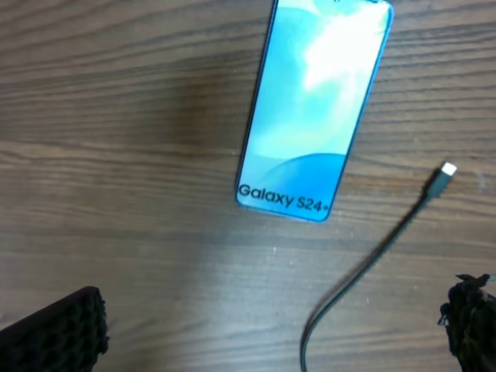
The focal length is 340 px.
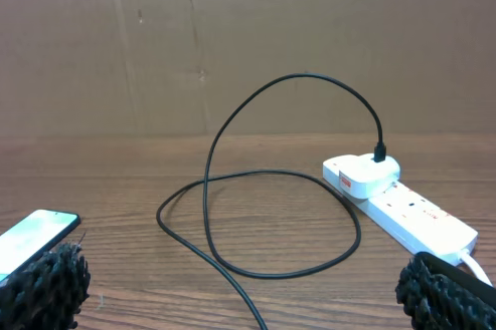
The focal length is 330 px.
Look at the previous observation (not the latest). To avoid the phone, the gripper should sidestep left.
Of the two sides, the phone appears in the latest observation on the left.
